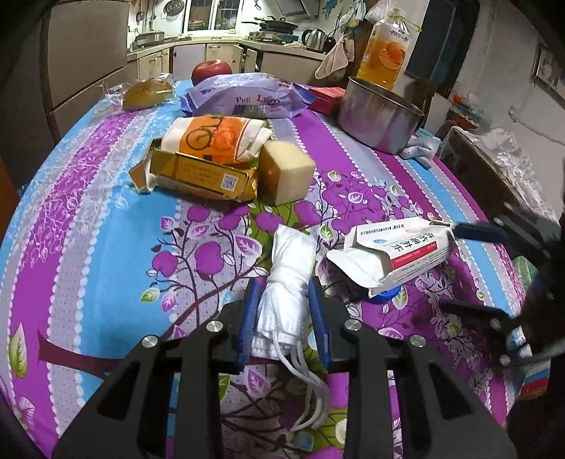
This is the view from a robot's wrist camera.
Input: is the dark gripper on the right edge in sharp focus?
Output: No, it looks blurry compared with the items on the table.
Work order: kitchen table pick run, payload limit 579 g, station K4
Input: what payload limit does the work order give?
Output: 579 g
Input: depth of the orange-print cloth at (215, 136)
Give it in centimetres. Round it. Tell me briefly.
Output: It's about 16 cm away.
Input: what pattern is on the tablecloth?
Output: Flowers, leaves and branches over stripes
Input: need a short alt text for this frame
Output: A dark gripper reaches down to a rolled white item on a cluttered table in a kitchen.
